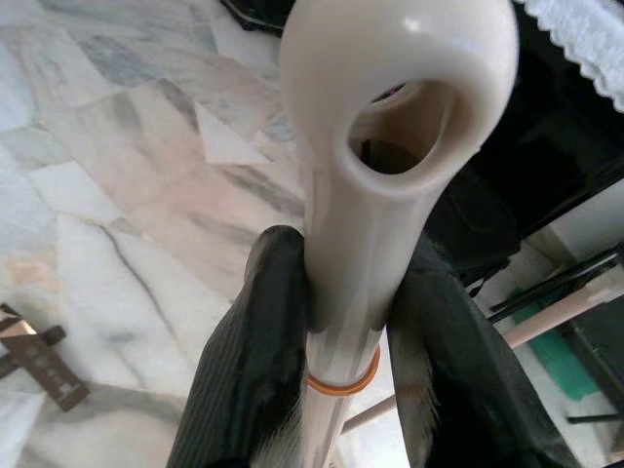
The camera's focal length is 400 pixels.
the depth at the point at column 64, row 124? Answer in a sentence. It's roughly 39.8 inches from the lens.
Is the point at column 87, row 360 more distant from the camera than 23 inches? Yep
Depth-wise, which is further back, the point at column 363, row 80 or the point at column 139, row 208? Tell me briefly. the point at column 139, row 208
